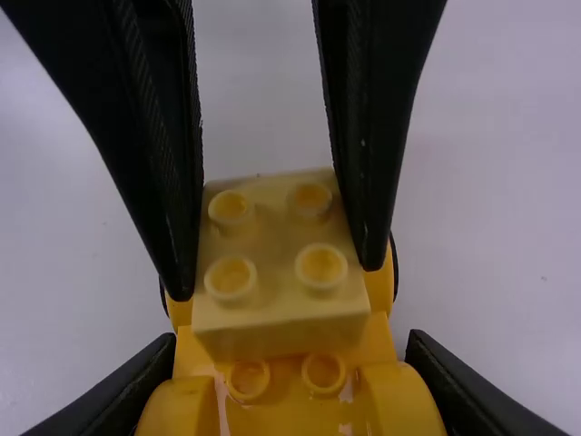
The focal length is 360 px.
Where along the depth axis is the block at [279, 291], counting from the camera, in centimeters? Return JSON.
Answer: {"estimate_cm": 7.1}
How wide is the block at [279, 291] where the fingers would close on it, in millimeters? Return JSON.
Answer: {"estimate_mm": 34}
